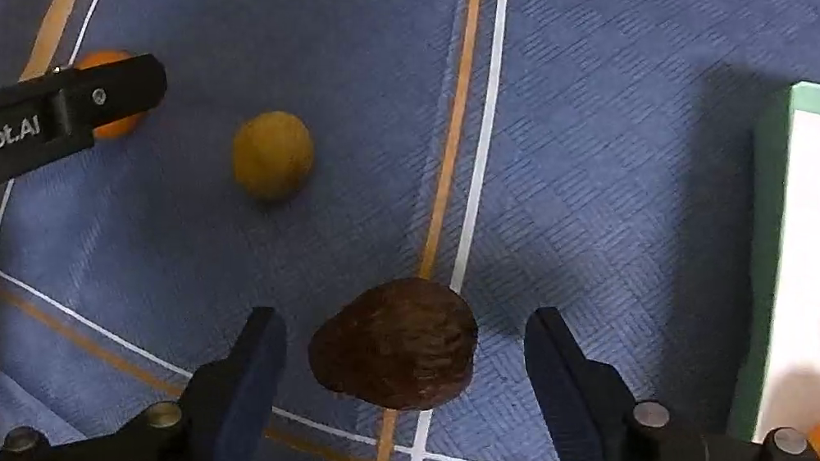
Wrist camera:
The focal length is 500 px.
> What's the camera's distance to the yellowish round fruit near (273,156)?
The depth of the yellowish round fruit near (273,156) is 5.7 inches.
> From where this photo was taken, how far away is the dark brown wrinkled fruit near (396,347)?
The dark brown wrinkled fruit near (396,347) lies at roughly 4.4 inches from the camera.
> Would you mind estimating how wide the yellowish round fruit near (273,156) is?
A grasp on the yellowish round fruit near (273,156) requires a jaw opening of about 1.0 inches.
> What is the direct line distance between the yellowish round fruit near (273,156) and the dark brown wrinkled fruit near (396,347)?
The segment joining the yellowish round fruit near (273,156) and the dark brown wrinkled fruit near (396,347) has a length of 2.6 inches.
